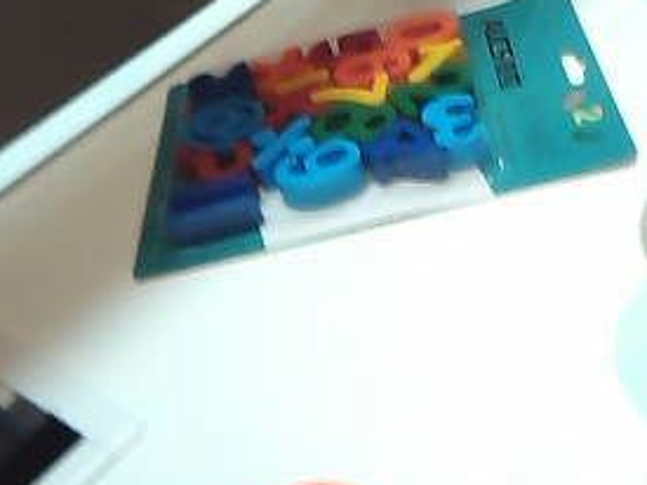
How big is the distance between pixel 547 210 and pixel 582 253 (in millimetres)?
25

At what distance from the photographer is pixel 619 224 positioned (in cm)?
32.9

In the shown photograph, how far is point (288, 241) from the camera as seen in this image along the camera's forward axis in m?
0.369

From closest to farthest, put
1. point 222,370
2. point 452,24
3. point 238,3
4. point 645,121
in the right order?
point 222,370, point 645,121, point 452,24, point 238,3

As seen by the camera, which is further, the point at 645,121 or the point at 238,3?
the point at 238,3

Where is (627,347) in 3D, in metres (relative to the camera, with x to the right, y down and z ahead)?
(0.083, 0.029, 0.292)

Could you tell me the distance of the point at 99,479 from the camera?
0.313 metres

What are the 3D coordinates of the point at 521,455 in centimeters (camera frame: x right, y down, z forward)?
(5.1, 5.4, 27.7)

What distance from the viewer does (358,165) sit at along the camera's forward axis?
1.221ft

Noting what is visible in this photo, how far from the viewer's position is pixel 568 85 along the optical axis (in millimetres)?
390

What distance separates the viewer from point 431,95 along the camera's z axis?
1.286 feet

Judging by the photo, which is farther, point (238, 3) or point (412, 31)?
point (238, 3)

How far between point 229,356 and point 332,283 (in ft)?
0.130

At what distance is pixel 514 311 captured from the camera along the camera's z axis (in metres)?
0.315

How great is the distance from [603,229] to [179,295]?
14.1 centimetres

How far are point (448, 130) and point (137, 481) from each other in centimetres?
15.4

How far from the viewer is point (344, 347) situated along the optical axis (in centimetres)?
32.4

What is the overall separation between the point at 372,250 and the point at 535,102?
89 millimetres

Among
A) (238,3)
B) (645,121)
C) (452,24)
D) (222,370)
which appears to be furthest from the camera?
(238,3)

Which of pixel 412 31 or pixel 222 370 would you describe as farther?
pixel 412 31

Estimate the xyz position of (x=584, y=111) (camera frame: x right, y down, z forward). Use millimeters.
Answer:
(94, -47, 375)

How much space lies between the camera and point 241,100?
0.426 meters

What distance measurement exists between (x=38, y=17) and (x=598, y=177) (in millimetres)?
226
